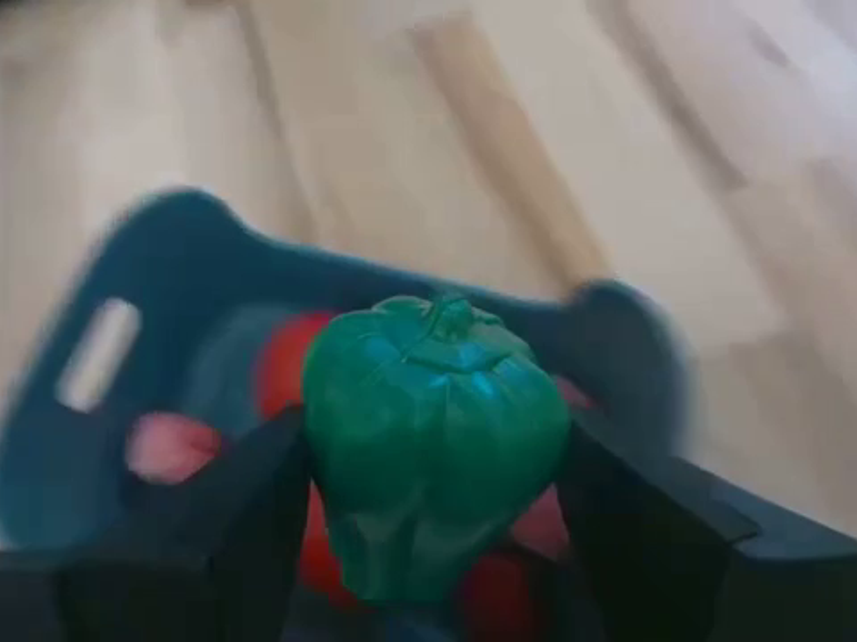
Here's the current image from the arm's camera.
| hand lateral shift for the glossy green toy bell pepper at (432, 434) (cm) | left: 0.3 |
